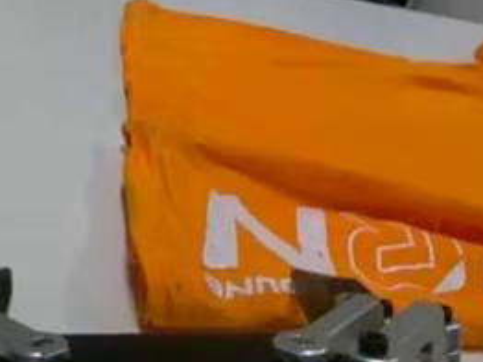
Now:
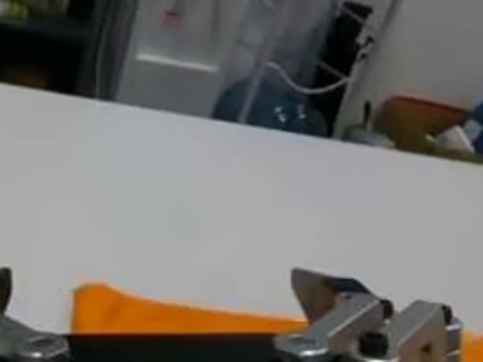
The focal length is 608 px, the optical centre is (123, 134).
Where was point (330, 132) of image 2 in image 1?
hidden
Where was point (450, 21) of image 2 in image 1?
out of view
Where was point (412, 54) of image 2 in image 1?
out of view
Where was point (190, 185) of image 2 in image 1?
[219, 15]
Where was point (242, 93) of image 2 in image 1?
hidden
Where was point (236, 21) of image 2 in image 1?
out of view
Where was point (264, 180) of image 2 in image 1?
[287, 18]
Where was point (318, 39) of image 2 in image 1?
out of view
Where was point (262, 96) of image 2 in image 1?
hidden
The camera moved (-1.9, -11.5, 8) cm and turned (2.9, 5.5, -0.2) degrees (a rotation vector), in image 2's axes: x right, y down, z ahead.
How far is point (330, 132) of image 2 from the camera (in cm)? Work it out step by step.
Same point in image 1: hidden, so can't triangulate
Depth by eye ≈ 191.8 cm
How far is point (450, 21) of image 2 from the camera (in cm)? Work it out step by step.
Same point in image 1: out of view, so can't triangulate
Depth by eye ≈ 214.9 cm
